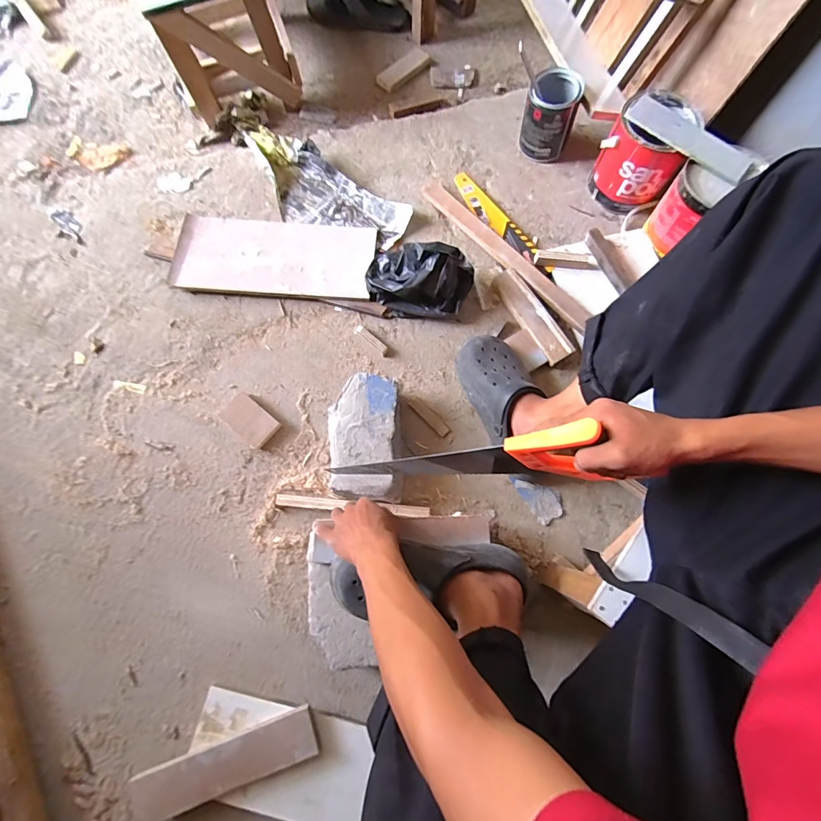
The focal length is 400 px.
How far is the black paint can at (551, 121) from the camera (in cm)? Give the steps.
Edges: (564, 68), (532, 160)
Physical size ~ 21.0 cm
Size in the image = sqrt((564 - 532)**2 + (160 - 68)**2) = 97 px
Distance = focal length * physical size / size in the image = 400 * 21.0 / 97 = 86.6 cm
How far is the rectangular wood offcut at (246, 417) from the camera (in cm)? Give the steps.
Edges: (229, 402), (270, 440)
Physical size ~ 10.2 cm
Size in the image = sqrt((270 - 229)**2 + (440 - 402)**2) = 56 px
Distance = focal length * physical size / size in the image = 400 * 10.2 / 56 = 72.9 cm
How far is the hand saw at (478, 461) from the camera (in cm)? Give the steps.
Edges: (335, 474), (603, 476)
Physical size ~ 35.4 cm
Size in the image = sqrt((603 - 335)**2 + (476 - 474)**2) = 268 px
Distance = focal length * physical size / size in the image = 400 * 35.4 / 268 = 52.8 cm
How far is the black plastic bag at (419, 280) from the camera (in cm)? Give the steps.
Edges: (365, 280), (474, 280)
Physical size ~ 20.7 cm
Size in the image = 474 - 365 = 109 px
Distance = focal length * physical size / size in the image = 400 * 20.7 / 109 = 76.0 cm
